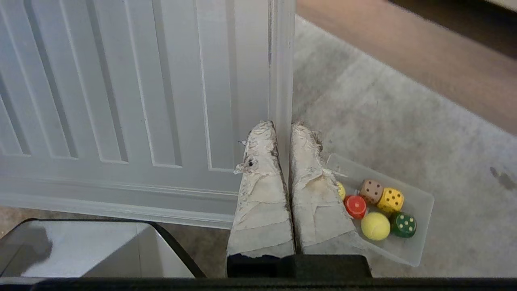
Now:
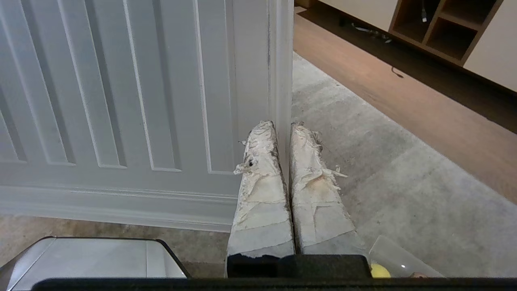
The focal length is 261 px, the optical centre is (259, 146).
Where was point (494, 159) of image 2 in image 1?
[430, 59]
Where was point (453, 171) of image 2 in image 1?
[394, 77]
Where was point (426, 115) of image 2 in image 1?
[367, 25]
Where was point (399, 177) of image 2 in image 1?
[345, 93]
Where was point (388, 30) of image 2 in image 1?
out of view
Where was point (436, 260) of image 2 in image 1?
[382, 164]
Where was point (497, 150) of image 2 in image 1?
[432, 50]
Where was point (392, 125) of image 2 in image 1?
[334, 41]
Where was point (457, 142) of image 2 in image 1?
[396, 48]
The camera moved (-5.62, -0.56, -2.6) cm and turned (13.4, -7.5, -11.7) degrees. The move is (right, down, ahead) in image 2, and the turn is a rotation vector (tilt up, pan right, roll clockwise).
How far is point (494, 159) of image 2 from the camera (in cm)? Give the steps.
In image 1: (430, 59)
Lens distortion: small
With the camera's turn undone = (430, 59) rotated by (-13.4, 7.5, 11.7) degrees = (485, 159)
Shift in x = 485 - 494 = -9 px, too small to triangulate
Depth: about 89.2 cm
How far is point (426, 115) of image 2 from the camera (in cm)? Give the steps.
In image 1: (367, 25)
Lens distortion: small
With the camera's turn undone = (367, 25) rotated by (-13.4, 7.5, 11.7) degrees = (417, 114)
Shift in x = 417 - 426 = -9 px, too small to triangulate
Depth: about 104.6 cm
